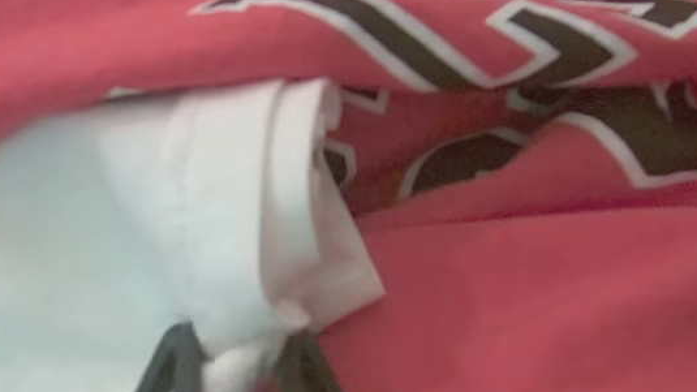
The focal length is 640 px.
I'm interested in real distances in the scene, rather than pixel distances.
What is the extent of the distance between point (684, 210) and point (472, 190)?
3.2cm

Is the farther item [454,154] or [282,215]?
[454,154]

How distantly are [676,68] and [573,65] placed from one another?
0.02m

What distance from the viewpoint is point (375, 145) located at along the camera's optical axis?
117mm

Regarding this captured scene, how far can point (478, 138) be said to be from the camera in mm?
120

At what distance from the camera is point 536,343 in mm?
98

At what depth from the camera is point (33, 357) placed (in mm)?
91

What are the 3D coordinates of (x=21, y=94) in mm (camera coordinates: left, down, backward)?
(49, -16, -91)

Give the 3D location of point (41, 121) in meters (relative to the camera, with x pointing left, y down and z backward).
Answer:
(0.047, -0.012, -0.094)

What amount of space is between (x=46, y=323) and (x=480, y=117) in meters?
0.08

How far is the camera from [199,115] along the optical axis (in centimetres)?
9.4

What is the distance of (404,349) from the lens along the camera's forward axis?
101mm

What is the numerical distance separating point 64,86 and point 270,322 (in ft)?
0.15

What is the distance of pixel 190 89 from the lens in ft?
0.32

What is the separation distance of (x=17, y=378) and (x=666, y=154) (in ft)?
0.38

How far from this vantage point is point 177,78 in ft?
0.32

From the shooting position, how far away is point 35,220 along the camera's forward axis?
93 mm

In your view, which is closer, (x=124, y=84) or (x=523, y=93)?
(x=124, y=84)

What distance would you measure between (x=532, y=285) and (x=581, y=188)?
0.02 m

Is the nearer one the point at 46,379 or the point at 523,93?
the point at 46,379

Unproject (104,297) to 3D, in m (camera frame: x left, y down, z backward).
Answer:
(0.038, 0.015, -0.093)
